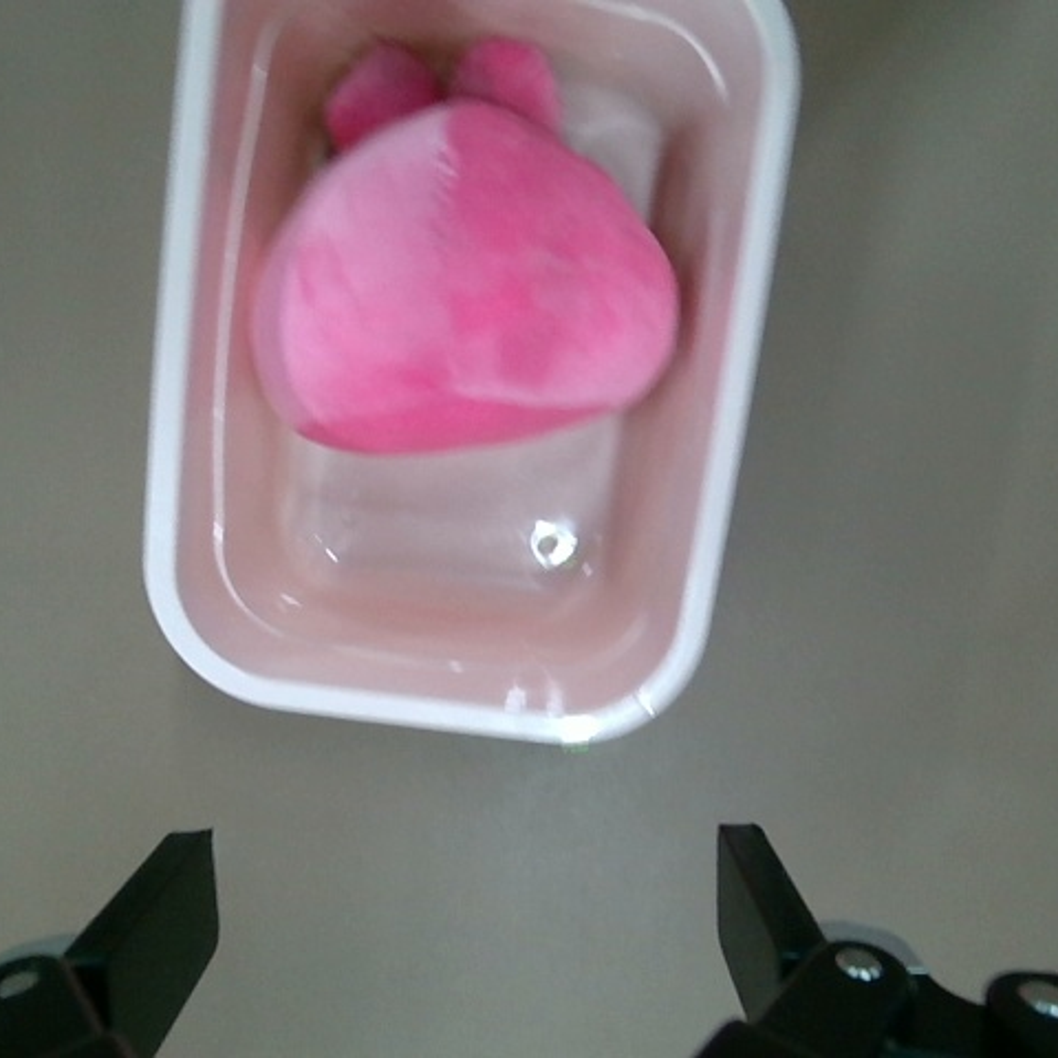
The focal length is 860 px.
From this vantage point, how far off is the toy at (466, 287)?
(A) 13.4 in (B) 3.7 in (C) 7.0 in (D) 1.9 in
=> A
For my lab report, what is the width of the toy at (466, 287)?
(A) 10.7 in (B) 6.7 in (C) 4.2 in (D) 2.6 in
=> B
